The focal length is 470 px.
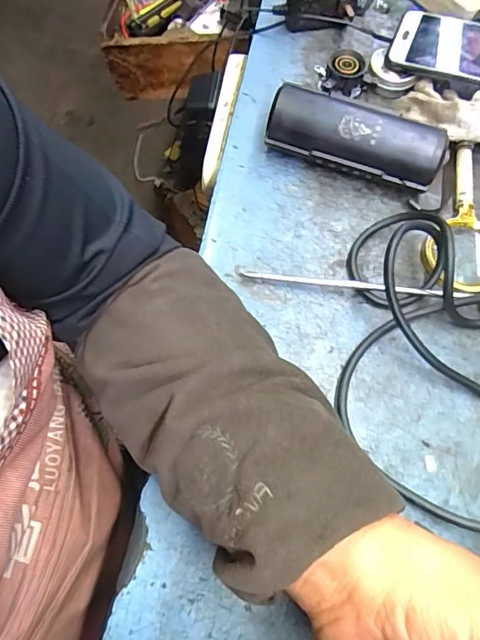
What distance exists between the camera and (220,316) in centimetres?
28.6

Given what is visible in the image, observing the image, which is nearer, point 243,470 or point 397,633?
point 397,633

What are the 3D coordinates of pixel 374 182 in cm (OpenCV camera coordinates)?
(12.4, -12.6, 42.8)

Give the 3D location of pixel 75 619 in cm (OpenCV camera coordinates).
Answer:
(-13.0, 23.7, 37.0)

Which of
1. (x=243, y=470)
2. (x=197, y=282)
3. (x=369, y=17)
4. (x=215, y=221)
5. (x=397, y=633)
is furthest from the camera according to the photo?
(x=369, y=17)

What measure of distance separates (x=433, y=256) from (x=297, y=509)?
274 millimetres

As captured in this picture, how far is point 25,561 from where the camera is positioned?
318mm

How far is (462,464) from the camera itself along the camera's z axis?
339mm

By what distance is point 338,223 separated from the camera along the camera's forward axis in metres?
0.41

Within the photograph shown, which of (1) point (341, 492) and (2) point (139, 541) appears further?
(2) point (139, 541)

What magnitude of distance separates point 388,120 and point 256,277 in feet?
0.58

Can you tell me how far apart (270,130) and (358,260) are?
14.0 cm

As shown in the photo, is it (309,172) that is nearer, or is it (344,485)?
(344,485)

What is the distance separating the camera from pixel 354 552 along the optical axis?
0.687ft

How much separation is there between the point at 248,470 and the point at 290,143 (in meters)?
0.30

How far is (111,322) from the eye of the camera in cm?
29.1

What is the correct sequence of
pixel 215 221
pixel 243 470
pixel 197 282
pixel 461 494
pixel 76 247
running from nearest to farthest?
pixel 243 470
pixel 76 247
pixel 197 282
pixel 461 494
pixel 215 221

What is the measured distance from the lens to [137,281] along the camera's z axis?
287 mm

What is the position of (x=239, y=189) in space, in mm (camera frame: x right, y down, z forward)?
(-1, -119, 423)

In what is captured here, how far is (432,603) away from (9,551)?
244mm

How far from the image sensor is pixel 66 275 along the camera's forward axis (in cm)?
26.9

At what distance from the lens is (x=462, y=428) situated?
34.9 centimetres

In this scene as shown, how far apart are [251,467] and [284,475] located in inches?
0.63
